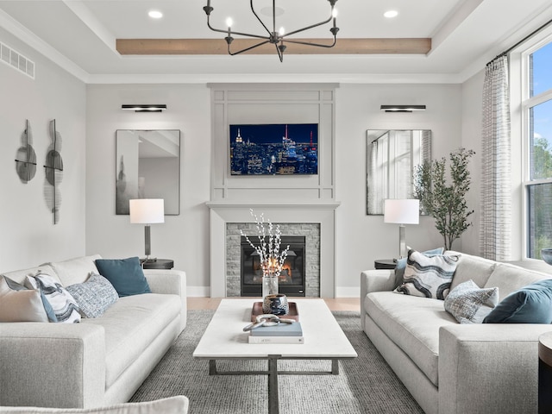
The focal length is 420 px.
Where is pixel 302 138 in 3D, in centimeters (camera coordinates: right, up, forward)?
(34, 90, 548)

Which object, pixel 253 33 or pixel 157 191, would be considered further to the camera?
pixel 157 191

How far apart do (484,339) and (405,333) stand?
2.42ft

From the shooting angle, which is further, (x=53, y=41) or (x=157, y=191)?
(x=157, y=191)

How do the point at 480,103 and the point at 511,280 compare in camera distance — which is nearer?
the point at 511,280

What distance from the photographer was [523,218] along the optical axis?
4.30m

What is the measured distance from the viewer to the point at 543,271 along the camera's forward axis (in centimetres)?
275

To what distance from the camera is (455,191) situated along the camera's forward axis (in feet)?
17.4

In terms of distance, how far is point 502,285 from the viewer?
2.76m

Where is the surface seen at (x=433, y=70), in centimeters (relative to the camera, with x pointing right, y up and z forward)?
(200, 173, 531)

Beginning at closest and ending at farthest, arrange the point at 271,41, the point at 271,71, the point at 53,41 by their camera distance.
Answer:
the point at 271,41, the point at 53,41, the point at 271,71

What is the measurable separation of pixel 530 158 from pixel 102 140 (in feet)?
16.7

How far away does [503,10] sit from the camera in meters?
3.67

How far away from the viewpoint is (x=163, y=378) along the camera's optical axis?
111 inches

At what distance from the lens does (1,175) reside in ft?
12.3

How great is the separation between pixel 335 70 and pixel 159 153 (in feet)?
8.27

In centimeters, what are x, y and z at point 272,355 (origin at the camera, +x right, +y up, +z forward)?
(-2, -78, 219)

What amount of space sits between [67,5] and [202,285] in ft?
11.4

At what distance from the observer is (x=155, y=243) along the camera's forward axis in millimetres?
5551

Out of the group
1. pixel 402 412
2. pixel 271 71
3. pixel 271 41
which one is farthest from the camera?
pixel 271 71

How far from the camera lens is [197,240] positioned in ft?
18.2

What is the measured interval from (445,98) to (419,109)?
0.38m

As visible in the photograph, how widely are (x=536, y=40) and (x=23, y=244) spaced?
5.34 m
